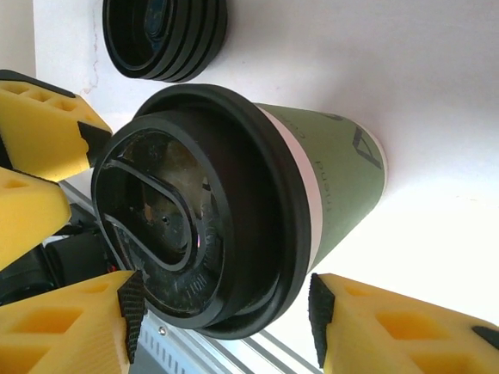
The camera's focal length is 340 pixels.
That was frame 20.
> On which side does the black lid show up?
Left
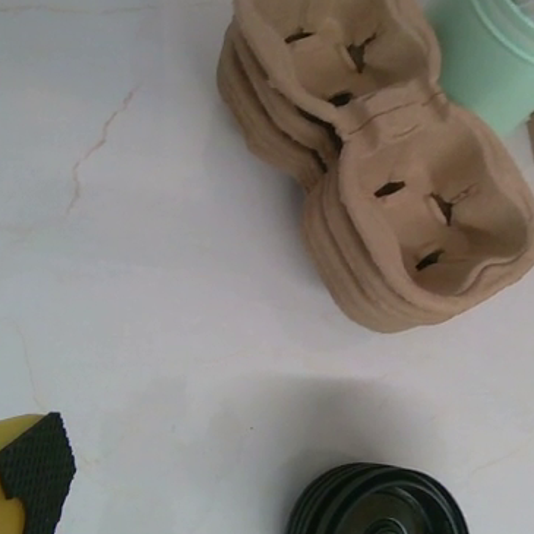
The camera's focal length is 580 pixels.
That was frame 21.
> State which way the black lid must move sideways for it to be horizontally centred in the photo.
Left
